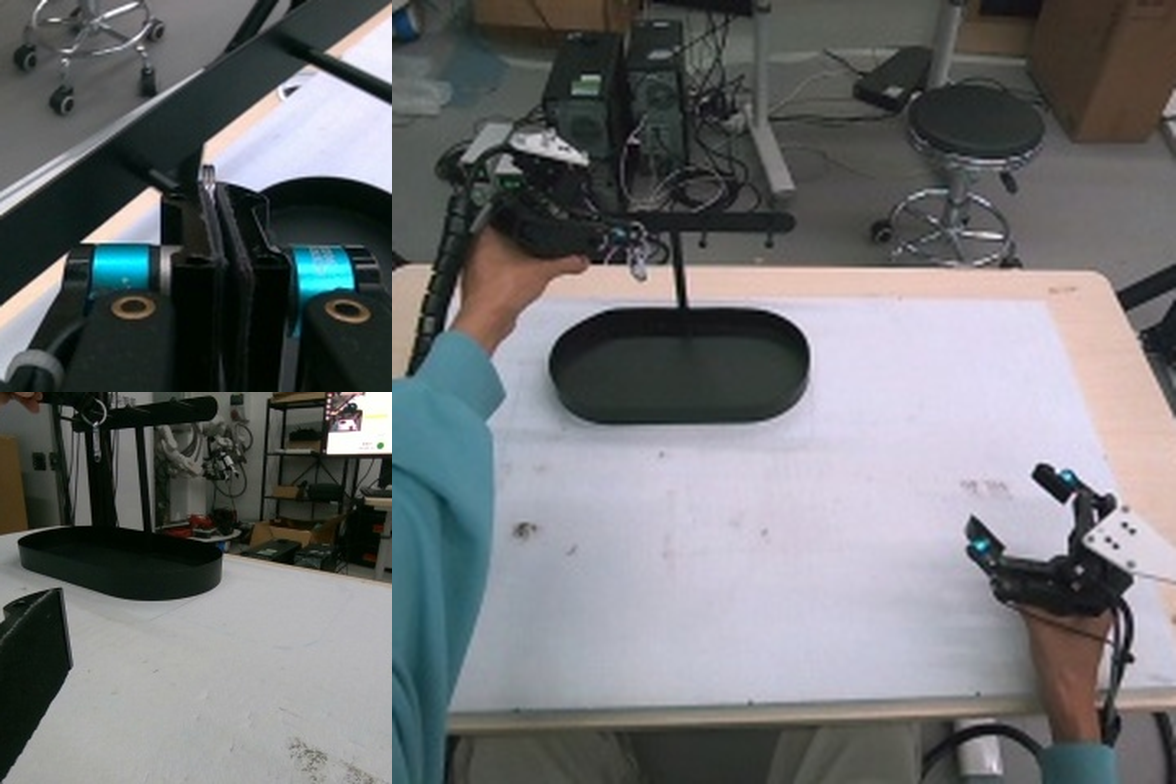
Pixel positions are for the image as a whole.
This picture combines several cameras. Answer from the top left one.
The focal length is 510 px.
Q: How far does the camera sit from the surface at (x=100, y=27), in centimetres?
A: 137.5 centimetres.
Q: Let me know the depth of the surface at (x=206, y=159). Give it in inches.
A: 14.8 inches.
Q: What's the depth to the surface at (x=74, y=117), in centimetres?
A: 129.8 centimetres.
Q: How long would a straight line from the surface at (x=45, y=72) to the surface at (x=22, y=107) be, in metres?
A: 0.147 metres.
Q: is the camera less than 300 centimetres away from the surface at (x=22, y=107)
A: Yes.
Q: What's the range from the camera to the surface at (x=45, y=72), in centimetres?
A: 139.4 centimetres.
